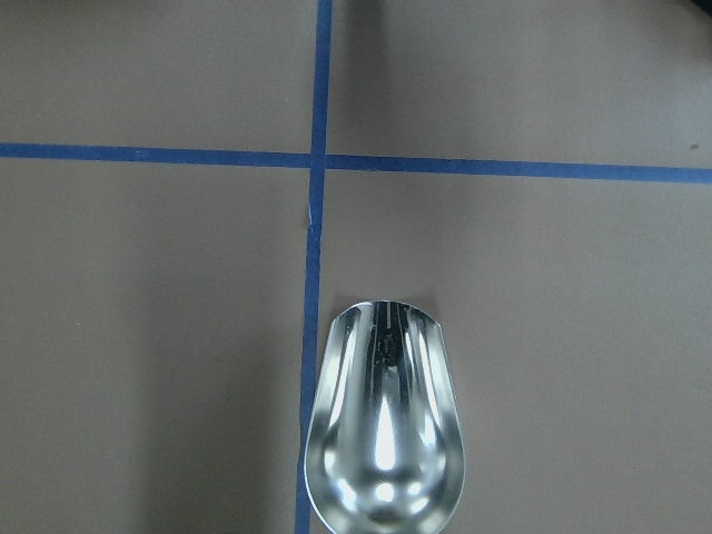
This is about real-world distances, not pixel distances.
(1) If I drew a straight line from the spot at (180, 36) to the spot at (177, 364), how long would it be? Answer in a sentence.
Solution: A string stretched from the spot at (180, 36) to the spot at (177, 364) would measure 8.9 inches.
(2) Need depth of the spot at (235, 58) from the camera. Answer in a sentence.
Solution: The distance from the camera to the spot at (235, 58) comes out to 14.0 inches.
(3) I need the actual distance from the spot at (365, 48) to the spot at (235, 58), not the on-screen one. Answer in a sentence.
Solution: As the crow flies, the spot at (365, 48) to the spot at (235, 58) is 3.5 inches.
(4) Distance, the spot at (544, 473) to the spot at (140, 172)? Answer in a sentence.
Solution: Between the spot at (544, 473) and the spot at (140, 172), the distance is 13.6 inches.
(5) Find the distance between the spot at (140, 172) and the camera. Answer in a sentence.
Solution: From the lens, the spot at (140, 172) is about 13.9 inches away.
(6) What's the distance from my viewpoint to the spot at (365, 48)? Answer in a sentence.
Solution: The distance between the lens and the spot at (365, 48) is 14.0 inches.
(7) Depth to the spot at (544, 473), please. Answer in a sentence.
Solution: The z-distance from the camera to the spot at (544, 473) is 13.8 inches.
